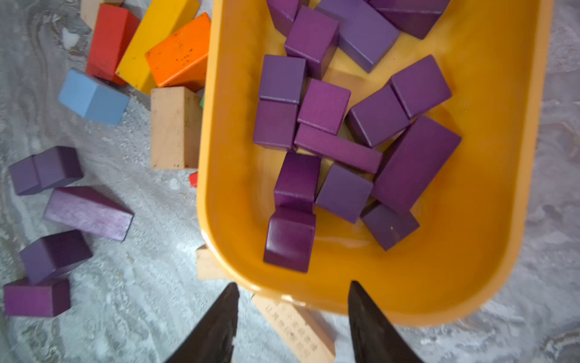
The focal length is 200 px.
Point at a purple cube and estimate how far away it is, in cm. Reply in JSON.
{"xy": [417, 155], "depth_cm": 13.1}
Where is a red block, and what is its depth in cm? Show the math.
Pixel: (117, 23)
Endpoints: (92, 40), (126, 47)
Size in the image = sqrt((126 - 92)**2 + (47 - 40)**2) = 35 px
Physical size ~ 3.1 cm
Depth = focal length * physical size / size in the image = 200 * 3.1 / 35 = 17.7 cm
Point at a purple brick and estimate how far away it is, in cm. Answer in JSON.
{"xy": [79, 208], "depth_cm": 18.4}
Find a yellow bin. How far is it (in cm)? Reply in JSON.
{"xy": [432, 280], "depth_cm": 11.7}
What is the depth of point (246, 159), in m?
0.155
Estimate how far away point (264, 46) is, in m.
0.164
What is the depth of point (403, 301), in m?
0.109
